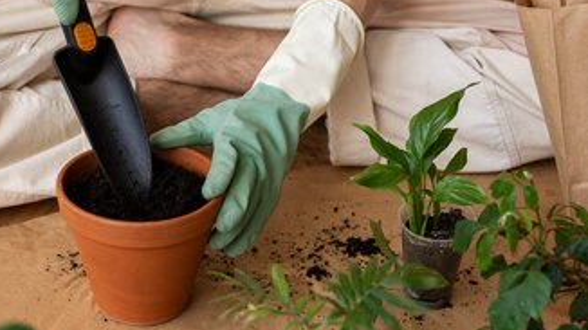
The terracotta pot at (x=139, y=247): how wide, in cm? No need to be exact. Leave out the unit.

14

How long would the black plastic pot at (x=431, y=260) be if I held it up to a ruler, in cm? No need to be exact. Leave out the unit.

8

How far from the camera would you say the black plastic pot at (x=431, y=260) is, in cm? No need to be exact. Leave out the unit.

140

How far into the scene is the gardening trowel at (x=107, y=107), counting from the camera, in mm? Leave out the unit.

1384

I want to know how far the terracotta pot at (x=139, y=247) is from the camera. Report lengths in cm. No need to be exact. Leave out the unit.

132

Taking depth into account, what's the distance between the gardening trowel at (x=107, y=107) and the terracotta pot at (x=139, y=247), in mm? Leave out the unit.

130

